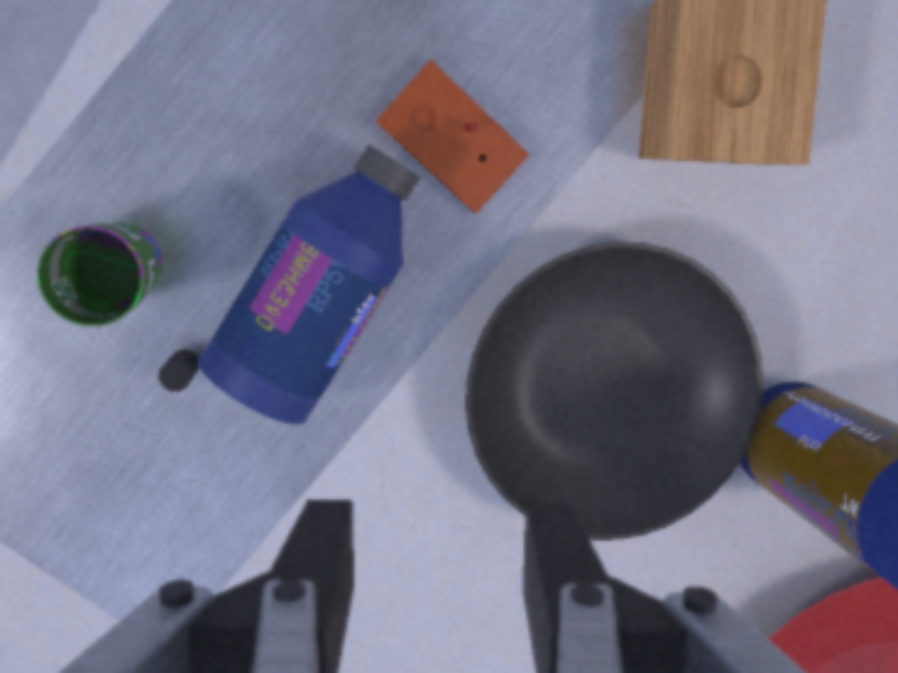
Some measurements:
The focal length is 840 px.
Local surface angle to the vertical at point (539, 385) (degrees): 90
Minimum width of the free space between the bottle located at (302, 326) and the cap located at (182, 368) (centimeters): 0.7
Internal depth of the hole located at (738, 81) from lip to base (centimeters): 0.6
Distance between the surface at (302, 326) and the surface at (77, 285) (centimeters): 11.9
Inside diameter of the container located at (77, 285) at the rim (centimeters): 4.3
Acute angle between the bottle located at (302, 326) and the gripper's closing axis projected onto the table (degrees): 58
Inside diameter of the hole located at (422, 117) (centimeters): 1.3
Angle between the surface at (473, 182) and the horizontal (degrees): 0
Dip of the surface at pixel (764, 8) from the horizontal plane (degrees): 0
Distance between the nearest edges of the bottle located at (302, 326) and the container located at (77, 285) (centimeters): 3.6
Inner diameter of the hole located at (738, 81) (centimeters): 2.5
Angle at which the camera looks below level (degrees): 76
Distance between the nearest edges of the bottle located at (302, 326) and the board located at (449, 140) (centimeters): 1.0
